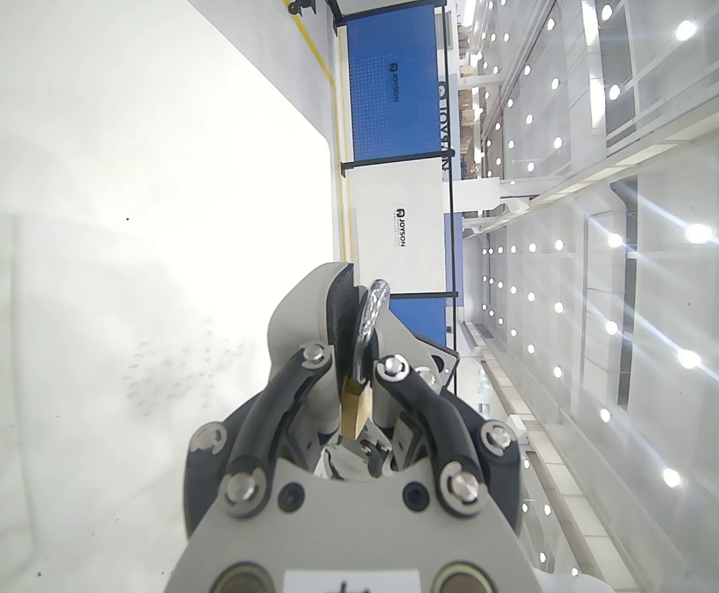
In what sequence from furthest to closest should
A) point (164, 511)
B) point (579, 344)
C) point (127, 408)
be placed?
1. point (579, 344)
2. point (164, 511)
3. point (127, 408)

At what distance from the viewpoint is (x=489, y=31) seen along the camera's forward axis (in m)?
5.771

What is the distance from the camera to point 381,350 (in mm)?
113

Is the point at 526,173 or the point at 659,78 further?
the point at 526,173

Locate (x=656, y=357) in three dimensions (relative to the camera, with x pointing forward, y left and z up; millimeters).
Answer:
(3258, -3514, -720)

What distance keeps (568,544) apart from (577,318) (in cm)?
339.2

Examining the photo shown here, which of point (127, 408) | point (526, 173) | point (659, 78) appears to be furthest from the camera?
point (526, 173)

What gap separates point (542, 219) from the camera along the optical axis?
5.410 meters

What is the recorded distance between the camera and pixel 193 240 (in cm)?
28.1

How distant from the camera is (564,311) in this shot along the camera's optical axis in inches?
195.12

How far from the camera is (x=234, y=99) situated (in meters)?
0.336

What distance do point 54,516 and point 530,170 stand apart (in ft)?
22.191

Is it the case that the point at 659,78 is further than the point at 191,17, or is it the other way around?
the point at 659,78

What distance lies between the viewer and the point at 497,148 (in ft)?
20.725

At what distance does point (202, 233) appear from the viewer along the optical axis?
0.963ft

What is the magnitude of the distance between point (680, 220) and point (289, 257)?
4391mm

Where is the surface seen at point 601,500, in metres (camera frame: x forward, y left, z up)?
(4.015, -3.526, -2.984)

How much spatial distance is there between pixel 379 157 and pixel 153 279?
316.5cm

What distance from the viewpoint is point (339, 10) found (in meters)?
2.755

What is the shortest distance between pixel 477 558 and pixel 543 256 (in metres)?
6.453

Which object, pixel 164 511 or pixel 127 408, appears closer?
pixel 127 408

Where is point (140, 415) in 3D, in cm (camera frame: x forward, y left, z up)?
(22.6, 17.2, -9.4)

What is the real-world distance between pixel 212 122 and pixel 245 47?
5.414ft
